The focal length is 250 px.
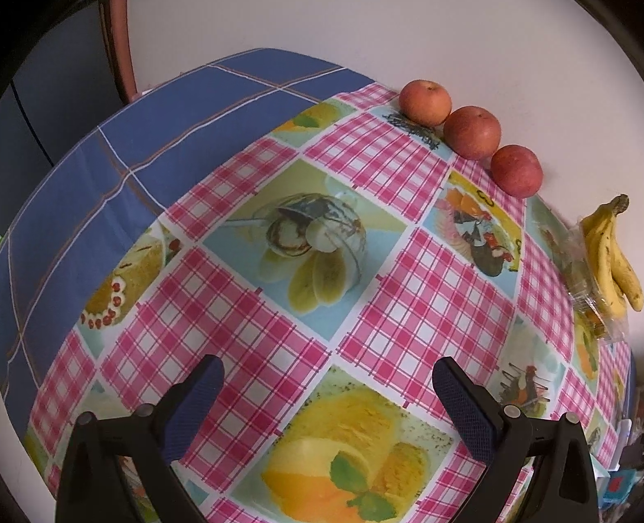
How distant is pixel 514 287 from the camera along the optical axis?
0.628ft

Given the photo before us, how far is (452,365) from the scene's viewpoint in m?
0.087

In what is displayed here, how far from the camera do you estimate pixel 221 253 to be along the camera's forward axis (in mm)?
169

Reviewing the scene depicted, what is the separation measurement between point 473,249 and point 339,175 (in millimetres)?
140

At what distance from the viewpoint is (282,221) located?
18.7cm

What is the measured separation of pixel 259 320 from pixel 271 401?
52 millimetres

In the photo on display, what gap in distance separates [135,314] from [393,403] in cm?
18.9

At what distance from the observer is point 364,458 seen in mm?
122

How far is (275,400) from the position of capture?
13.3cm

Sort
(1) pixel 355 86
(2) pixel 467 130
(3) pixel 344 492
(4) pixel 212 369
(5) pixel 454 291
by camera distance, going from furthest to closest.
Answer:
(1) pixel 355 86, (2) pixel 467 130, (5) pixel 454 291, (3) pixel 344 492, (4) pixel 212 369

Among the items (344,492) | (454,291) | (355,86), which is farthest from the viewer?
(355,86)

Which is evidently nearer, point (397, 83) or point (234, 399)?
point (234, 399)

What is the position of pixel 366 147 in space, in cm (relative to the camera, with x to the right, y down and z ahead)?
(4.5, -11.8, 23.7)

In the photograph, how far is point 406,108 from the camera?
0.279m

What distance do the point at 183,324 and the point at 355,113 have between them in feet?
0.931

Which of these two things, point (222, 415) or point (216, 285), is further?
point (216, 285)

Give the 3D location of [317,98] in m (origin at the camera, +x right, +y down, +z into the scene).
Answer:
(-0.007, -0.214, 0.279)

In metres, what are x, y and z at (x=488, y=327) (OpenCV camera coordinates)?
(0.140, 0.052, 0.172)

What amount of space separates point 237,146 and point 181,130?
8.5 cm

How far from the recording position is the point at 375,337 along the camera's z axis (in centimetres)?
15.9

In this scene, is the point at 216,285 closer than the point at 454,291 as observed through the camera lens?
Yes

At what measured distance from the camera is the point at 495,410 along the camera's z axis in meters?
0.058

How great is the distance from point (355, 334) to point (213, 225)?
13.1 centimetres
